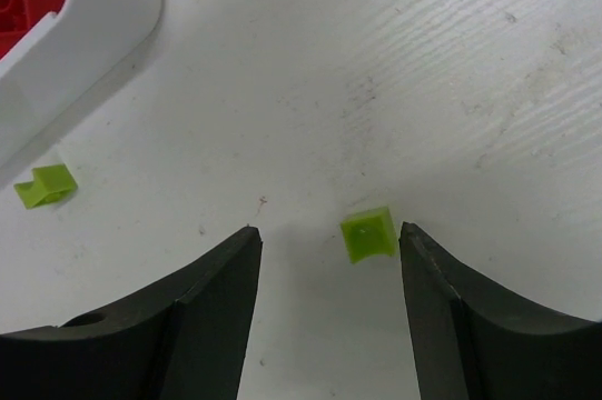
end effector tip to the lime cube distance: 1 in.
